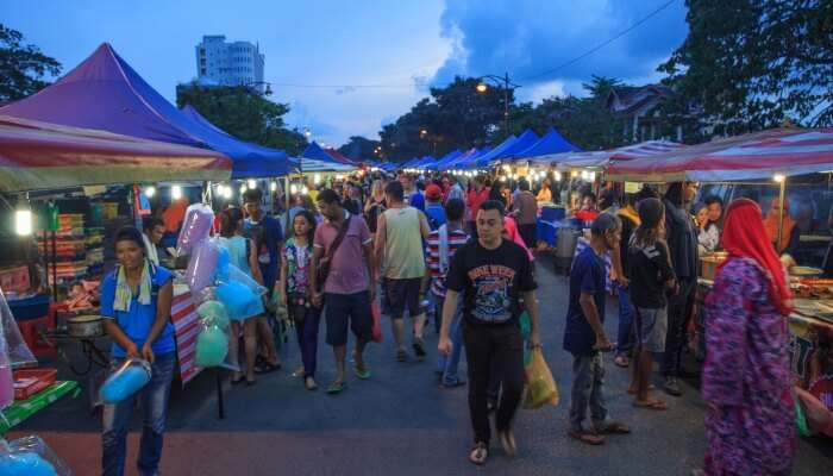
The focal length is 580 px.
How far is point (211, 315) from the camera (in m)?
5.102
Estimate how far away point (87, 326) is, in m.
5.301
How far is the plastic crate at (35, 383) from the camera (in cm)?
342.7
